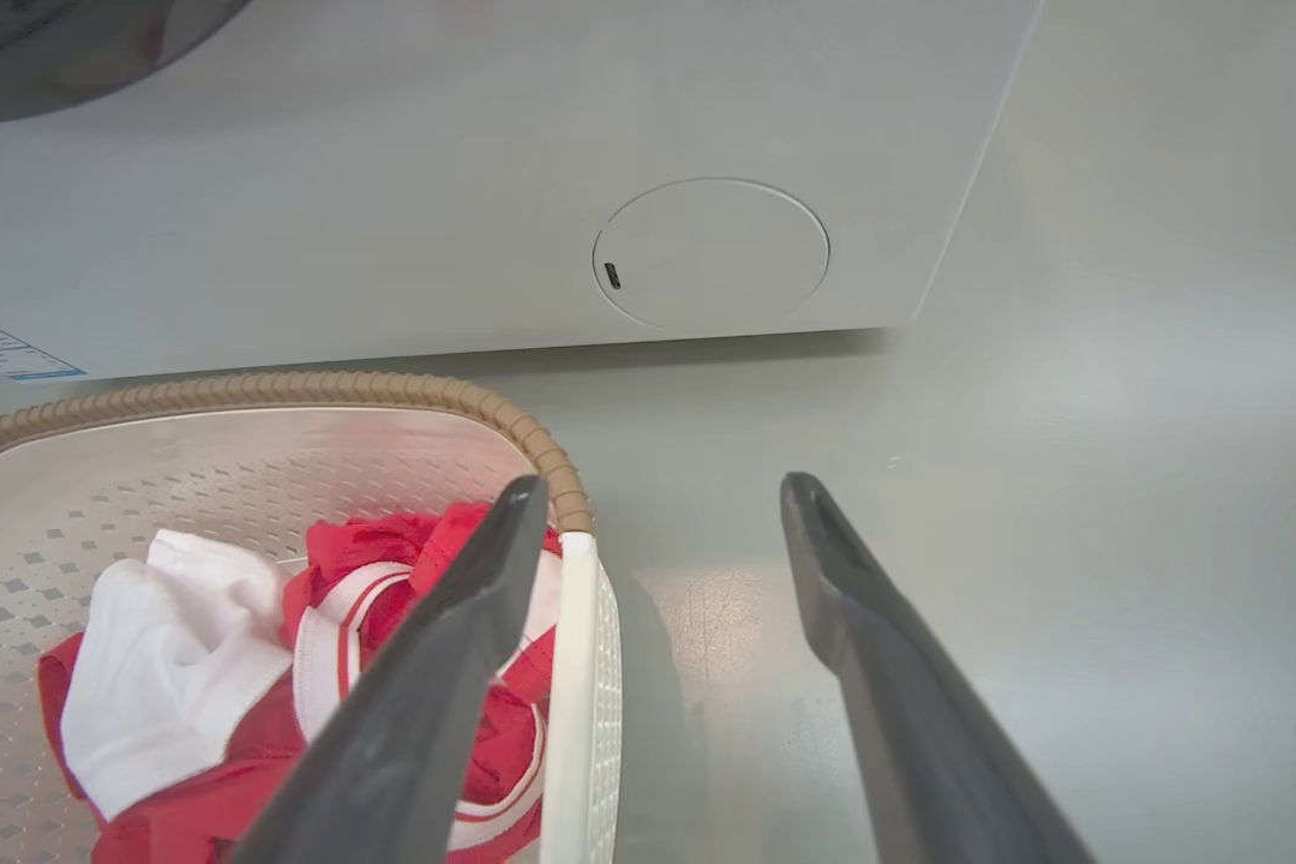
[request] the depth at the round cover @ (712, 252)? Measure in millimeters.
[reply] 272 millimeters.
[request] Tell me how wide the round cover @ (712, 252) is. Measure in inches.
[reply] Around 4.3 inches across.
